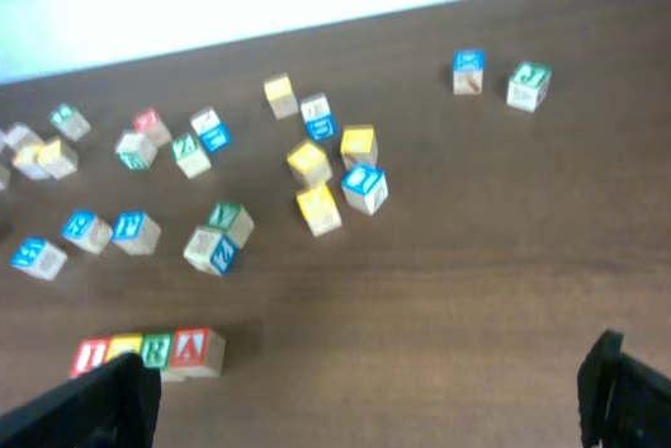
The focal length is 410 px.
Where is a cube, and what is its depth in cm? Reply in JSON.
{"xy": [530, 78], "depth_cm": 40.9}
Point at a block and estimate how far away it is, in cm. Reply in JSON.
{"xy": [88, 232], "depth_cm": 42.7}
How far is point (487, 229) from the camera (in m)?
0.358
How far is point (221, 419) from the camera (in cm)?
31.7
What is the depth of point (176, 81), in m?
0.603
